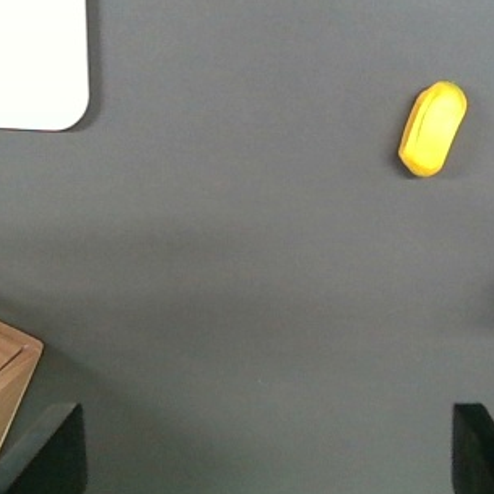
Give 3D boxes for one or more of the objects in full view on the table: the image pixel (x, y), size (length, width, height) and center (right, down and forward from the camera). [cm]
1. yellow plastic object: [433, 122]; [8.0, 4.0, 4.5]; [15.7, -10.4, 52.5] cm

